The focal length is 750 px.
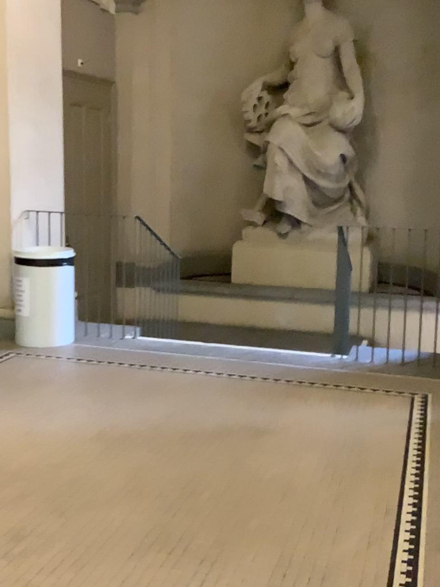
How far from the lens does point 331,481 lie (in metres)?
3.43

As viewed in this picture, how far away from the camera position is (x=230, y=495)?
3.27 metres

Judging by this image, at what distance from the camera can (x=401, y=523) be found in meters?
3.04

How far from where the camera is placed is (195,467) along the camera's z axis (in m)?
3.56

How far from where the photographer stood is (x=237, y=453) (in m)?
3.73

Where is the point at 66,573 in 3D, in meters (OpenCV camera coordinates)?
(-0.54, 0.97, 2.66)

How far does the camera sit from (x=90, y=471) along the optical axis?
11.4ft

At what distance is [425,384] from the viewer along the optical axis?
496 cm

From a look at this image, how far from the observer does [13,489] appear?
3300 mm

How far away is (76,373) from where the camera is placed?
4975 millimetres

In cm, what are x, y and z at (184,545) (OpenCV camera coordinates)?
(-13, 94, 285)
